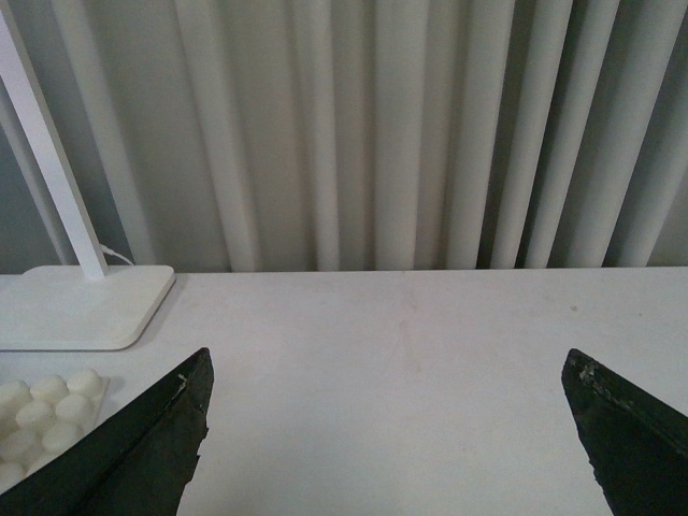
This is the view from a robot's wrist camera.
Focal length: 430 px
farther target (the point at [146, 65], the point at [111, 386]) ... the point at [146, 65]
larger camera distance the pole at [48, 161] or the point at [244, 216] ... the point at [244, 216]
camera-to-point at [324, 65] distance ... 491 millimeters
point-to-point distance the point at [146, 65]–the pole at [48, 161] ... 165 millimeters
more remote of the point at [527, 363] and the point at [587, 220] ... the point at [587, 220]
